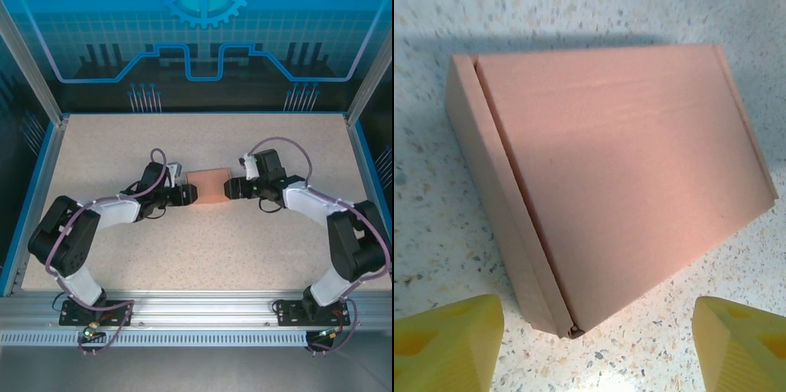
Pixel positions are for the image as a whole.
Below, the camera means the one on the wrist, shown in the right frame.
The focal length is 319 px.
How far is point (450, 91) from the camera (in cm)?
12.1
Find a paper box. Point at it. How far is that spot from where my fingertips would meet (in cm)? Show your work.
Where the fingertips would meet: at (597, 312), depth: about 9.3 cm
Paper box: at (609, 181), depth: about 12.5 cm
Ahead = object depth - fingertip depth = 12.5 - 9.3 = 3.2 cm
Right of the fingertips: about 0.5 cm
Down from the fingertips: about -4.0 cm
Distance = sqrt(ahead^2 + right^2 + down^2) = sqrt(3.2^2 + 0.5^2 + (-4.0)^2) = 5.1 cm
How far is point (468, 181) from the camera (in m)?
0.138
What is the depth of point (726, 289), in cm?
21.0
